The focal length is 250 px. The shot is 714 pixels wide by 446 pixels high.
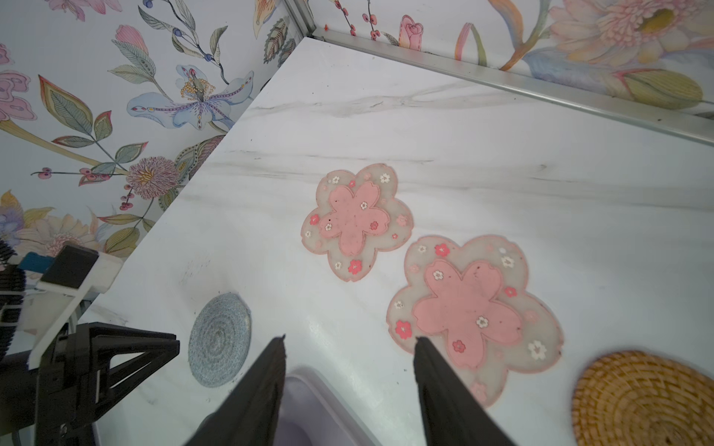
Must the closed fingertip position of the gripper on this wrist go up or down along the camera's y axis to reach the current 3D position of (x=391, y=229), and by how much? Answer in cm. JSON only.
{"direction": "up", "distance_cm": 3.3}

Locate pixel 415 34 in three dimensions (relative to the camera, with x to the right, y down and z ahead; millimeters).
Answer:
(109, -273, 406)

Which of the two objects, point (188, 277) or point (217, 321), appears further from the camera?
point (188, 277)

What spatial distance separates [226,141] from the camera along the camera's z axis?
0.506 m

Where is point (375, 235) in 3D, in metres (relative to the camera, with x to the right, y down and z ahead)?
(0.034, 0.025, 0.318)

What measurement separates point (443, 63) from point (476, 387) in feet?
1.320

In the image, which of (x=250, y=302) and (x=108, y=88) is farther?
(x=108, y=88)

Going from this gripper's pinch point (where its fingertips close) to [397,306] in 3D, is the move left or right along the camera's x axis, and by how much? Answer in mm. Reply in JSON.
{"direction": "right", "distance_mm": 54}

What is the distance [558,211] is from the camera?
0.254 metres

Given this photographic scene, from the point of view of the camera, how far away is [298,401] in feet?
0.915

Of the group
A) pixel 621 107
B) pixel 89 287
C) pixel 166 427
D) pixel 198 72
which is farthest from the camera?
pixel 198 72

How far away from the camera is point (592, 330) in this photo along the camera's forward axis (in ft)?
0.703

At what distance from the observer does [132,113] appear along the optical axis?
42.9cm

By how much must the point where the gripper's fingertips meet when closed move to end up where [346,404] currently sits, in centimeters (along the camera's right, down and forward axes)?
(-0.2, 13.8, 16.9)

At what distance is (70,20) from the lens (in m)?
0.338

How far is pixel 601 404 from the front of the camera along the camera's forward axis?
7.68 inches

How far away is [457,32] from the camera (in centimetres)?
35.5

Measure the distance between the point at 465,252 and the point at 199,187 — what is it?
475 millimetres

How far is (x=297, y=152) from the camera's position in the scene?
16.56 inches

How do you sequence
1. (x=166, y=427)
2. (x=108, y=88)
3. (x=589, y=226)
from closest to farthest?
(x=589, y=226)
(x=166, y=427)
(x=108, y=88)

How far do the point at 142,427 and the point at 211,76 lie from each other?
1.787 ft

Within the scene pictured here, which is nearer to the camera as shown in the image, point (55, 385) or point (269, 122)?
point (55, 385)

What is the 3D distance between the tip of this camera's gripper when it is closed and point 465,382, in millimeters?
201

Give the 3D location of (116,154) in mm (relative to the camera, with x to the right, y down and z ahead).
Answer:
(-411, -97, 440)

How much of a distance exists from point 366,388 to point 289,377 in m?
0.093

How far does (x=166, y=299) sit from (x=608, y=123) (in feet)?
2.098

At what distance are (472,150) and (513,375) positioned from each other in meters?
0.226
